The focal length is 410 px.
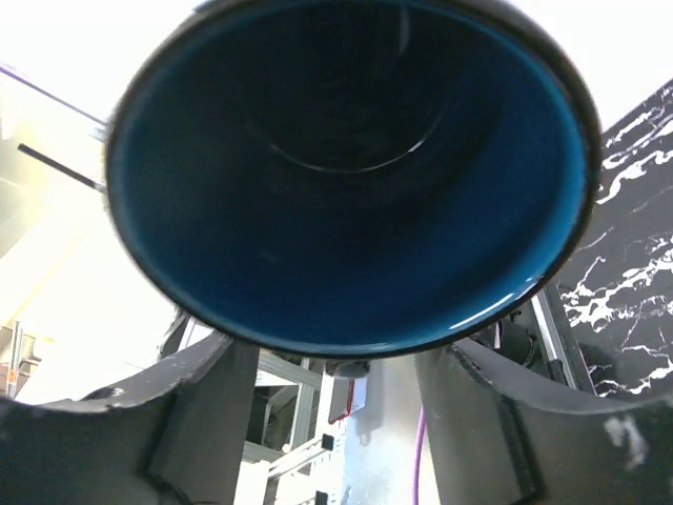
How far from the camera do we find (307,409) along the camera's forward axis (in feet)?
7.62

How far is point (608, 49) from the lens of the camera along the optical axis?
534mm

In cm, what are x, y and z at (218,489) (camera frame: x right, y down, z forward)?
(-2.7, 5.1, 8.9)

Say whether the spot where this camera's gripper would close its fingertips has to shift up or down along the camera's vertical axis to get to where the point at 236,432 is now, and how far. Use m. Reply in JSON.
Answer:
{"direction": "down", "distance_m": 0.025}

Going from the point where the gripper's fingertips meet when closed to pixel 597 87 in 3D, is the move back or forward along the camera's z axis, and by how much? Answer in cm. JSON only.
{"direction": "forward", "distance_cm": 42.0}

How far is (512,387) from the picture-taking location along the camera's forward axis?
73 mm

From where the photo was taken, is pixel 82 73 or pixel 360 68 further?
pixel 82 73

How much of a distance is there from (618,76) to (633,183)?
16.8 cm

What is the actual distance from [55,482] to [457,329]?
78 millimetres

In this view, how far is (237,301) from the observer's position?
95 mm

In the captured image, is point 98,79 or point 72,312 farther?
point 72,312

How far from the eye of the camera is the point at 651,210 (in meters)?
0.46

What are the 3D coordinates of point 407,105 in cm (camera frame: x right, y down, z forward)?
(2.0, -4.5, 12.1)

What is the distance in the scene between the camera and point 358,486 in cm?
68.9

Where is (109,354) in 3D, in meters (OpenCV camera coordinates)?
(-0.987, 0.414, 1.745)

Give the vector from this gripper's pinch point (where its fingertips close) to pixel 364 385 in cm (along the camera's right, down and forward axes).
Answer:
(4.8, 23.2, 65.6)

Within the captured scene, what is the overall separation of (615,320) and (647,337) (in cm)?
3.7

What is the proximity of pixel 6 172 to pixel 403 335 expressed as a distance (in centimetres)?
352.1

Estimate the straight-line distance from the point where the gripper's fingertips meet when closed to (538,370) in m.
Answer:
0.43

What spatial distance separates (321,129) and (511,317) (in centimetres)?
50.9

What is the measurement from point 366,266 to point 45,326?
2129 mm

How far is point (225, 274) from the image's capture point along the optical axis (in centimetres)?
9.8

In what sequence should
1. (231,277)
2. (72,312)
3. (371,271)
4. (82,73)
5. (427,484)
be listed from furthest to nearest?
(72,312), (82,73), (427,484), (371,271), (231,277)

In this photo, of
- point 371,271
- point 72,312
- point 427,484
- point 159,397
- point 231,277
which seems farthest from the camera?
point 72,312

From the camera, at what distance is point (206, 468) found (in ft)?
0.27

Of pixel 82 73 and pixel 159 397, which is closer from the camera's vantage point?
pixel 159 397

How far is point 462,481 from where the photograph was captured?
8.2cm
